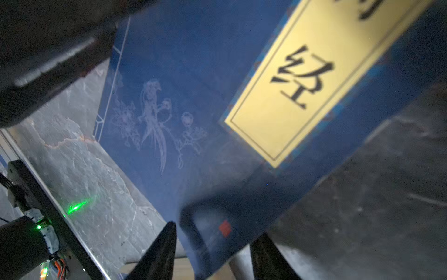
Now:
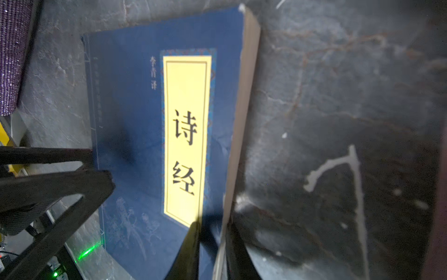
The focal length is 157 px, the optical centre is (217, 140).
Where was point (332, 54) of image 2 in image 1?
out of view
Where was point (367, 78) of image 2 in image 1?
out of view
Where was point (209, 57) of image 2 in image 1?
out of view
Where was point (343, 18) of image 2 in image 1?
out of view
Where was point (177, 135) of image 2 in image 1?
out of view
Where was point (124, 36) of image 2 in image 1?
out of view
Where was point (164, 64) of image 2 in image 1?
out of view
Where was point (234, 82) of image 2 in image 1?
out of view
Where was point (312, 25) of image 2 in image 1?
out of view
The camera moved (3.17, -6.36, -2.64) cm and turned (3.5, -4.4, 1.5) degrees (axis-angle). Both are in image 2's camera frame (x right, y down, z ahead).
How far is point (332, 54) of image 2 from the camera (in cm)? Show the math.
Same point in image 1: out of view, so can't triangulate
Depth ≈ 6.0 cm
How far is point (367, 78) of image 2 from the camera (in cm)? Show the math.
Same point in image 1: out of view, so can't triangulate
Depth ≈ 5.7 cm
